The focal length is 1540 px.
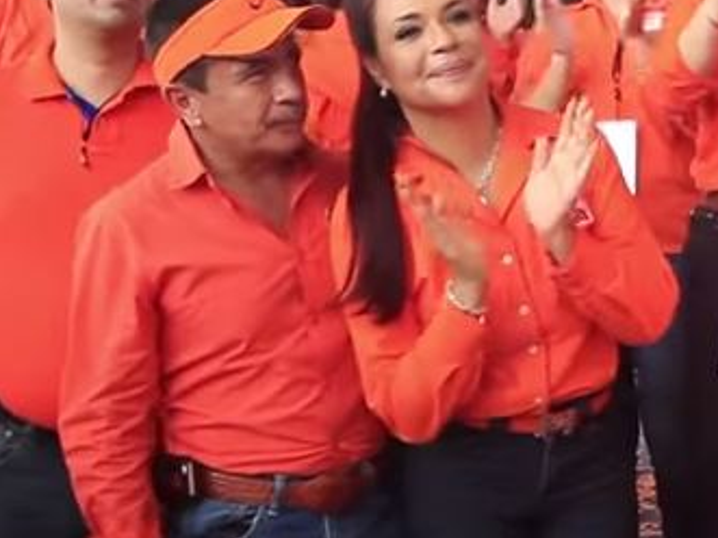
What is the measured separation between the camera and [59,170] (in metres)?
2.99

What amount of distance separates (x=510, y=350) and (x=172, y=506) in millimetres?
655

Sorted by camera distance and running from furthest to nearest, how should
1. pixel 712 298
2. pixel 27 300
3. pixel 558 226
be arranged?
pixel 712 298, pixel 27 300, pixel 558 226

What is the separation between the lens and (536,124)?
2.74 m

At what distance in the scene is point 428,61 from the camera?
2601 mm

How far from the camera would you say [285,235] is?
268cm

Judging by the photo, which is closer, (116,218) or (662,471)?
(116,218)

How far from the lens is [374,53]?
2.69 m

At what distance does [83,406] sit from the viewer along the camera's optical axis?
2.64 meters

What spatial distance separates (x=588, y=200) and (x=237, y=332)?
24.8 inches

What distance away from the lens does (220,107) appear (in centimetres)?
266

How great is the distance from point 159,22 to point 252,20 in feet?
0.75

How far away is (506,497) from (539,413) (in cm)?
15

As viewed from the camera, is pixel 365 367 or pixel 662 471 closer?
pixel 365 367

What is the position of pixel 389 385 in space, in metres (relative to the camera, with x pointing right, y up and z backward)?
(0.05, -0.19, -2.51)

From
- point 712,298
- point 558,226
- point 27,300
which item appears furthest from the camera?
point 712,298

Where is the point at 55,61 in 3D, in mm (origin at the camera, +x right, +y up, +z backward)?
(-602, 412, -3111)

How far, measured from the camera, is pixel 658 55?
138 inches

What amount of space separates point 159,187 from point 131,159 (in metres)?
0.41

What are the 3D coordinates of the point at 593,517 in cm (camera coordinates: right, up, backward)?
(40, -42, -260)

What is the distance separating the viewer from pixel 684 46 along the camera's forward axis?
133 inches

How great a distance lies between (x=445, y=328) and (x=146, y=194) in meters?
0.60

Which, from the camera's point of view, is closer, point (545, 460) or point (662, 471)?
point (545, 460)
